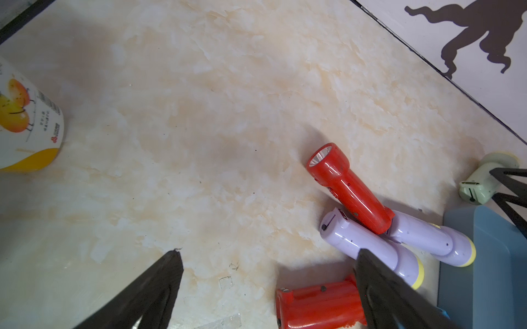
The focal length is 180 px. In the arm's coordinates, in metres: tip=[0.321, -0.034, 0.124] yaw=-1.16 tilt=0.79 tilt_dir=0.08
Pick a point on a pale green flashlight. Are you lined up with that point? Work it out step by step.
Pale green flashlight: at (482, 182)
Where the gripper would land if it went straight down: (233, 236)
Error right in the image ≈ 0.399 m
Error up in the image ≈ 0.066 m
Image right, in the arm's axes = (cos(yaw), sin(yaw)) = (cos(-1.16), sin(-1.16)) = (0.399, -0.917)
Image up, in the arm's axes = (-sin(yaw), cos(yaw)) = (0.917, 0.399)
Move = error right * image right + error up * image up = 0.399 * (0.399, -0.917) + 0.066 * (0.917, 0.399) = (0.220, -0.340) m
Goal = tip + move = (0.321, -0.034) + (0.220, -0.340) = (0.541, -0.374) m
Distance to move = sqrt(0.220^2 + (-0.340)^2) = 0.405 m
Lined up (within 0.02 m)? 0.405 >= 0.02, so no
